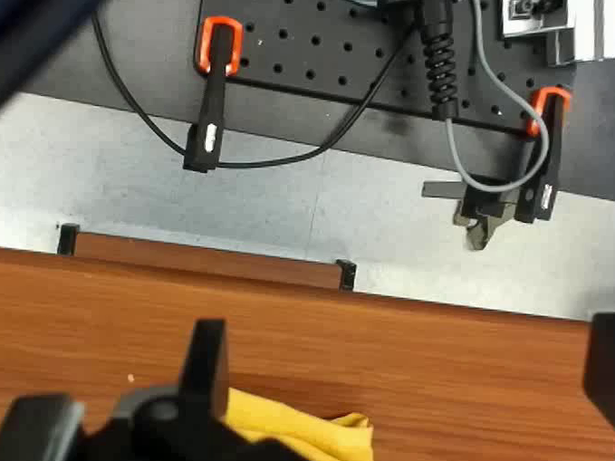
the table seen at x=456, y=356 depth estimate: 20.0 inches
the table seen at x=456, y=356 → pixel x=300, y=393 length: 4.9 inches
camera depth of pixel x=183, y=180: 47.9 inches
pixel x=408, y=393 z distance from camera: 19.9 inches
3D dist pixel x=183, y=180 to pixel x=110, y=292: 30.3 inches
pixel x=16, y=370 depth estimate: 18.1 inches
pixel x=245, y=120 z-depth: 19.1 inches
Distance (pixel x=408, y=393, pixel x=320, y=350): 3.1 inches
